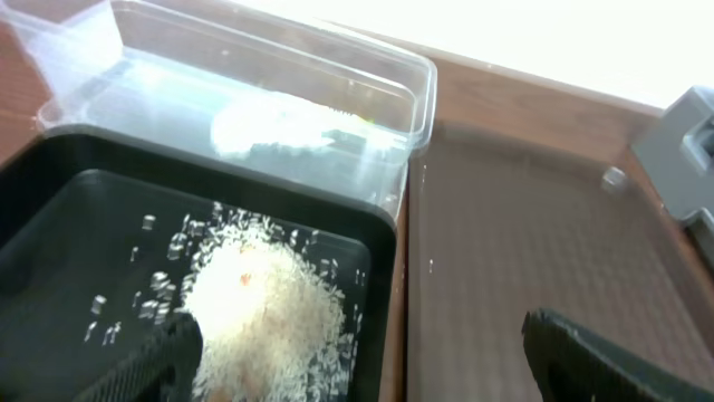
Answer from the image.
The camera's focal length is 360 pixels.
Operator: I want to know the distance between the gripper fingertips and the black tray at [85, 183].
A) 19.3 cm
B) 45.3 cm
C) 29.5 cm
Robot: C)
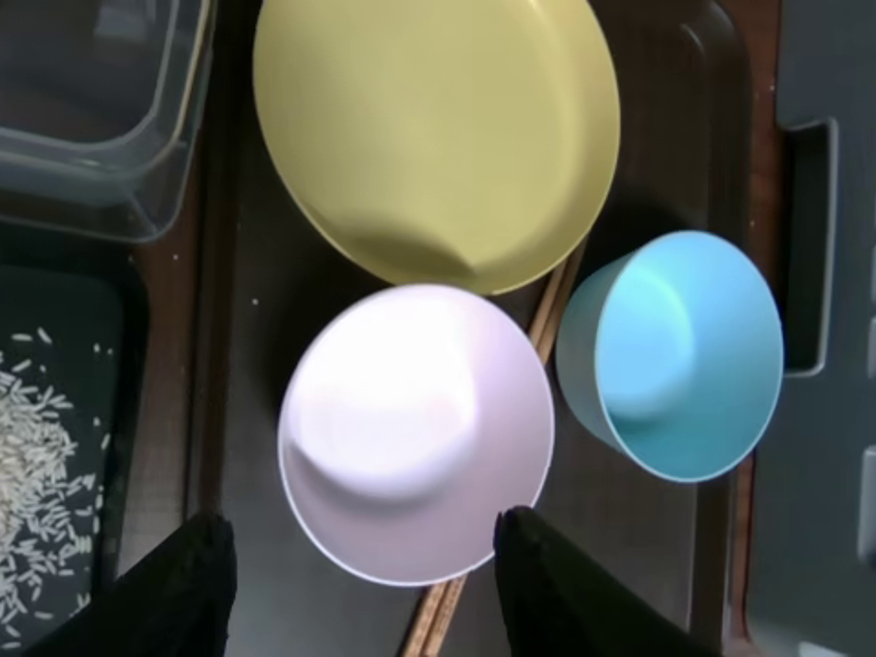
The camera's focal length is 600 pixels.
Operator: I want to know the distance between the gripper fingertips and the black tray at [66, 289].
A) 34.9 cm
B) 18.8 cm
Robot: B)
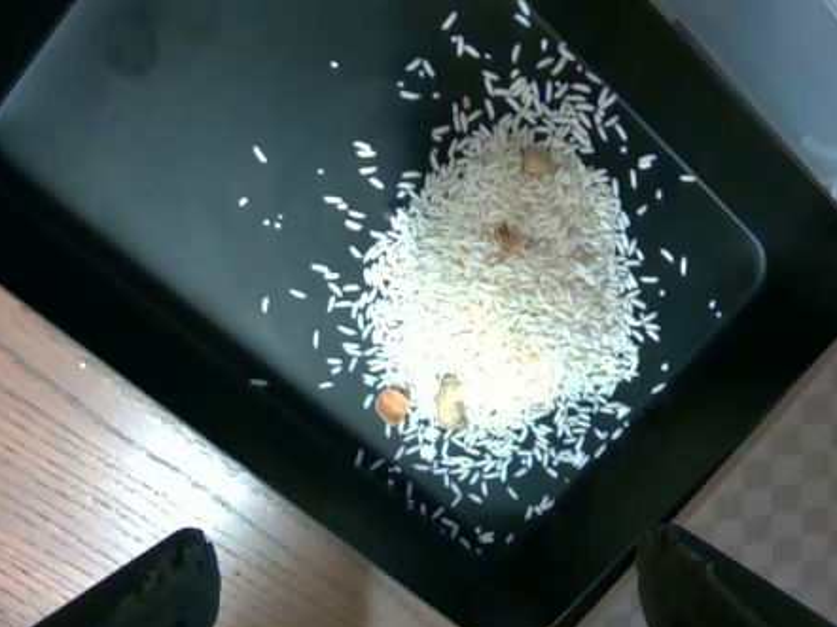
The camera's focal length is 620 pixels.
Operator: I want to know the distance between the gripper fingertips and the black tray at [74, 179].
A) 41.8 cm
B) 19.3 cm
Robot: B)
